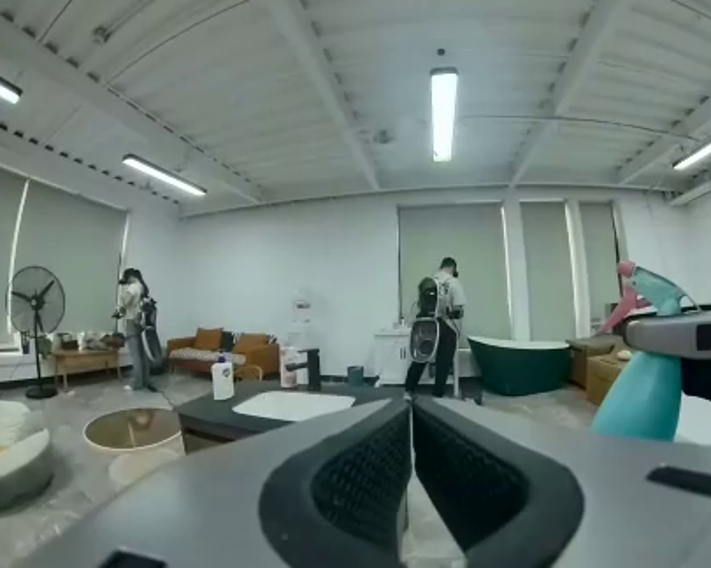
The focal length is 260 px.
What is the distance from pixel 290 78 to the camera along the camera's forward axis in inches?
68.67

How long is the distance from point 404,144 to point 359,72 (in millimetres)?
1147

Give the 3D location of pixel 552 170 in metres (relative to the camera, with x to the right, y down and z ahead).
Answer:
(2.627, -1.526, 2.766)

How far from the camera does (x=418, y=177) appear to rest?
3312 millimetres

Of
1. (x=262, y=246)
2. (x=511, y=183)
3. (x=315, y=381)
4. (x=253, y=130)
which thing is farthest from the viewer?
(x=262, y=246)

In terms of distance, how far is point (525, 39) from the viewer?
1.105 m

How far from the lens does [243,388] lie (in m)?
1.196

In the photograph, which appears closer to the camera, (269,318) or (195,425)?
(195,425)

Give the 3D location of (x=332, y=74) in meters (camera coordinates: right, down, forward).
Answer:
(-0.227, -1.565, 1.662)

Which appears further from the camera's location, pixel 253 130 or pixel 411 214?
pixel 411 214

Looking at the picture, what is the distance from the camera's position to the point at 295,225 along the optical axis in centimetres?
397.4

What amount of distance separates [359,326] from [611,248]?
392.1 cm

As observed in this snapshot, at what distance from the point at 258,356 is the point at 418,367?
2113 millimetres

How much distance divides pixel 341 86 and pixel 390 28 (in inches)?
26.24

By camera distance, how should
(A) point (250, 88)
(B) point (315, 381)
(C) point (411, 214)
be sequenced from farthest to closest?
(C) point (411, 214), (A) point (250, 88), (B) point (315, 381)

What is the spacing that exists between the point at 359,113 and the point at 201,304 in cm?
391.4

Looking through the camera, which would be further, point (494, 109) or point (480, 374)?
point (480, 374)

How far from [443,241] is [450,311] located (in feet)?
4.005

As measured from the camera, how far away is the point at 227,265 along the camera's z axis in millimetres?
4238

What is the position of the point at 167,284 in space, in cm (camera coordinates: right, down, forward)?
(-327.7, 6.3, 426.9)

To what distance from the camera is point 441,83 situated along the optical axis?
1.354 m

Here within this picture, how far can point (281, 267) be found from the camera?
13.074 feet

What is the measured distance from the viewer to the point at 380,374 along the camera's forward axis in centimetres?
306.4
